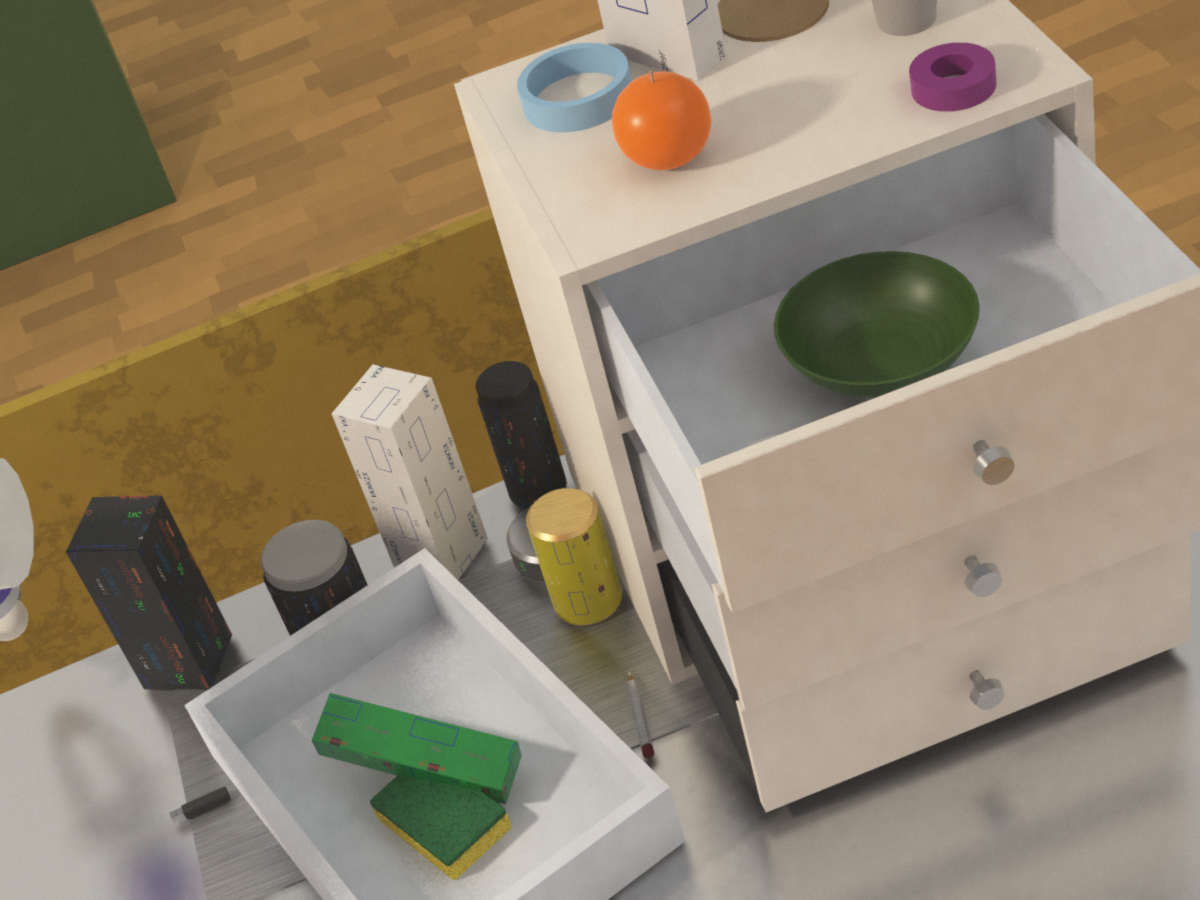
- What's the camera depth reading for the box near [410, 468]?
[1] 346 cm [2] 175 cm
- 2
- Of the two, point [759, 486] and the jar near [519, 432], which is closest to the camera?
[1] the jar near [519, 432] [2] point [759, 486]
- 2
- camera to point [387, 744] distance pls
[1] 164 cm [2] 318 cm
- 1
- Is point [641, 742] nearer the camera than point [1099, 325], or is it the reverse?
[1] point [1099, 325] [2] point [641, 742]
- 1
